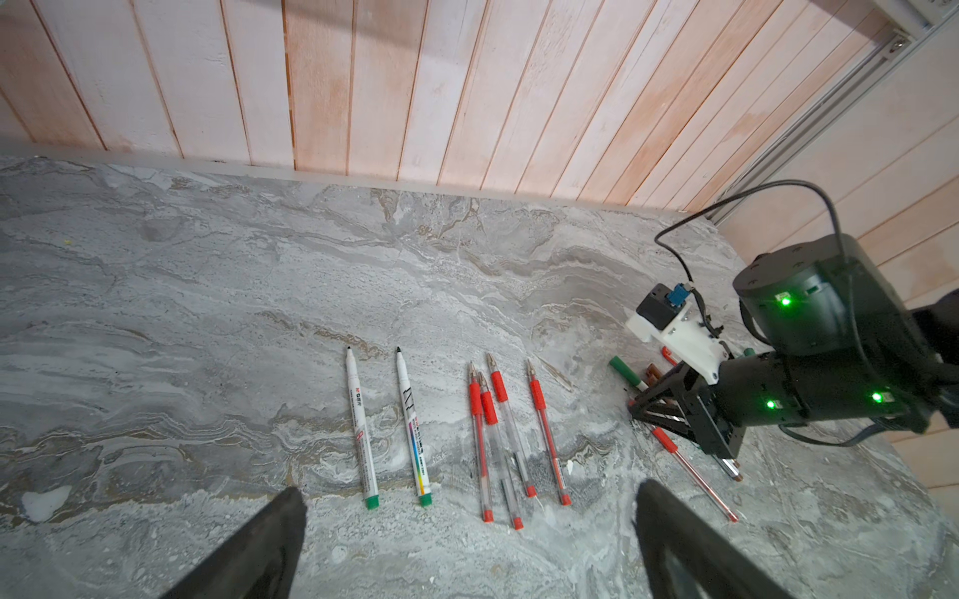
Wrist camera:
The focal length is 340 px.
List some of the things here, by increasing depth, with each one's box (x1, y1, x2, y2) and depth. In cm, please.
- white marker: [346, 346, 379, 510]; 26.7 cm
- white marker: [396, 347, 432, 507]; 27.8 cm
- red pen: [479, 372, 523, 530]; 32.3 cm
- red pen: [486, 353, 536, 497]; 32.8 cm

